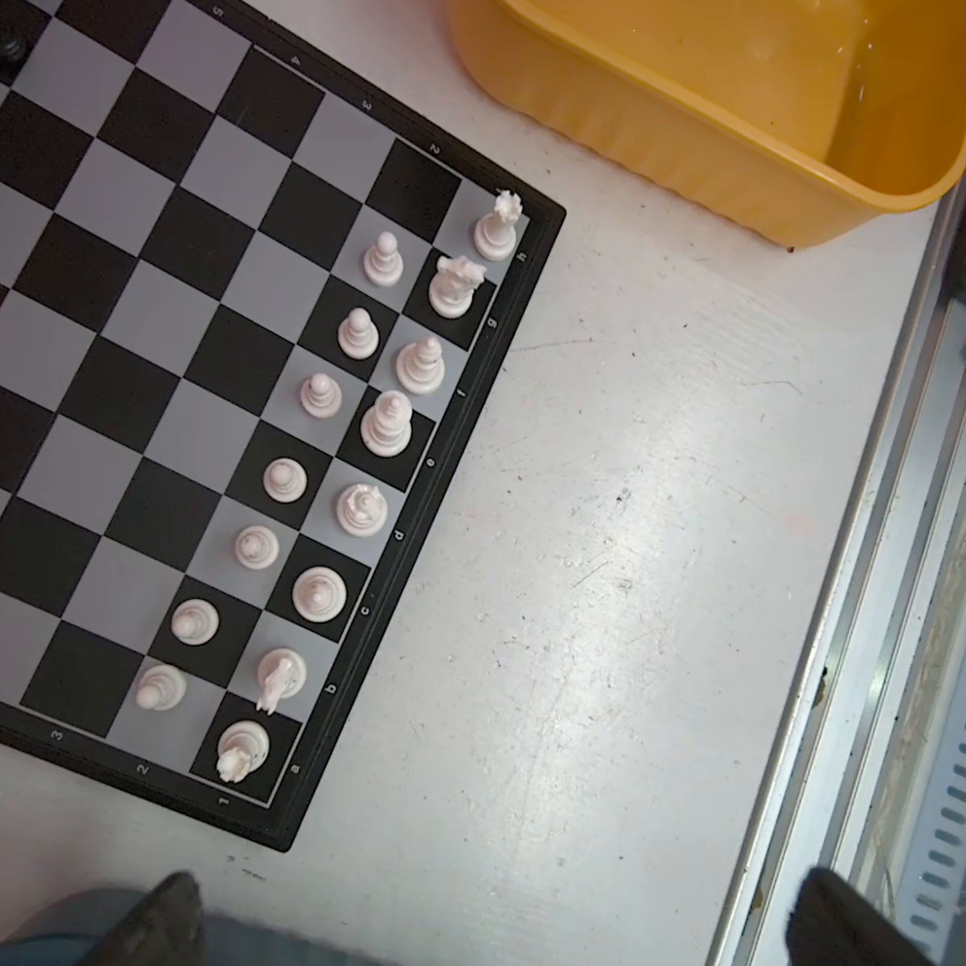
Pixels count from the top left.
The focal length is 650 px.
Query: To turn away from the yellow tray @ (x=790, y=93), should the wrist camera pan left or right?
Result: left
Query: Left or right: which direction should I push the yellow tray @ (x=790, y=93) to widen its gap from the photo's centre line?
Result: right
